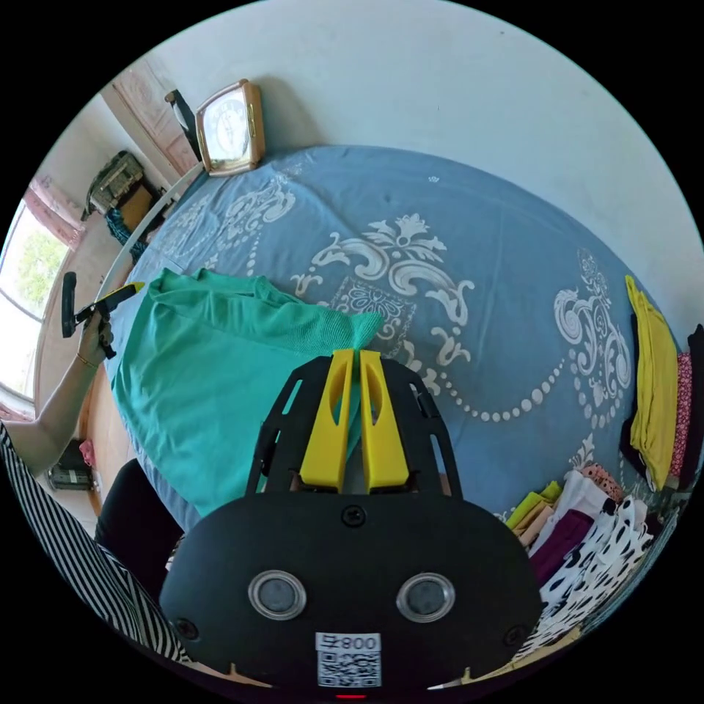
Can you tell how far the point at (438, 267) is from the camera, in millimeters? 273 millimeters
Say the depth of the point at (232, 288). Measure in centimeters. 32.7 centimeters
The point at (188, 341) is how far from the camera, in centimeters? 30.3 centimeters
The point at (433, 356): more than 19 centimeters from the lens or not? yep
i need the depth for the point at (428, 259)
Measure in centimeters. 27.9 centimeters
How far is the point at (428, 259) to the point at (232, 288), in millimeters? 340 millimeters
